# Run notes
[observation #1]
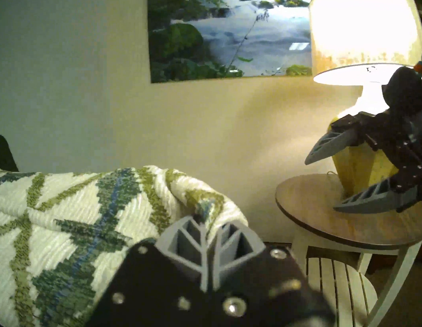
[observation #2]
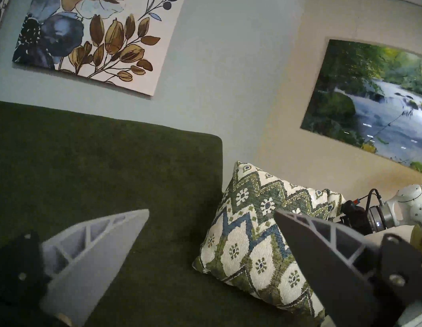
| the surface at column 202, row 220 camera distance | 33 in |
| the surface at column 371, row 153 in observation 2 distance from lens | 49 in |
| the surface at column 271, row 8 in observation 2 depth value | 50 in |
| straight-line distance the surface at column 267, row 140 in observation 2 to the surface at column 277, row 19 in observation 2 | 40 in |
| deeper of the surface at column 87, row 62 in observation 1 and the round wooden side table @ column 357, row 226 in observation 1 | the surface at column 87, row 62 in observation 1 |
